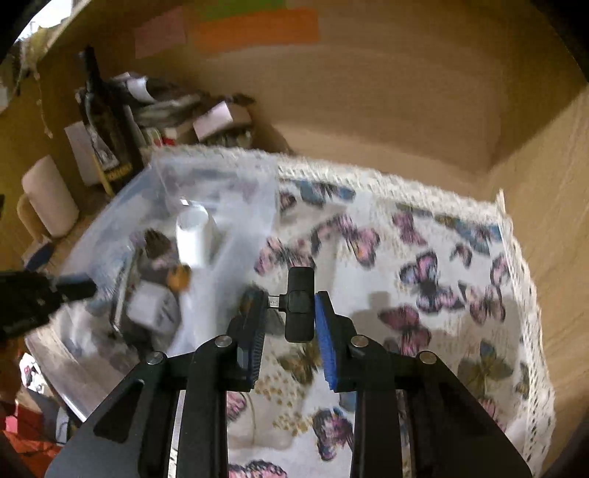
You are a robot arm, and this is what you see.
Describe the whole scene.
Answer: A dark gripper reaches over a table covered with a white, lace-edged cloth printed with butterflies. On the left is a clear plastic bin with assorted small items inside, and behind it are a dark bottle and a pile of other things. The area is backed by a plain tan surface.
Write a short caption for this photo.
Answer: A gripper holds a small black object over a butterfly-patterned cloth beside a clear plastic bin.
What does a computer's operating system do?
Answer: It manages the computer's hardware and lets other programs run on it.
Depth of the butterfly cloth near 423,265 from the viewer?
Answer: approx. 217 mm
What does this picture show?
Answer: It shows a gripper's view of a table with a butterfly-print cloth, a clear bin of mixed items and a dark bottle, with a small black object between the gripper's fingers.
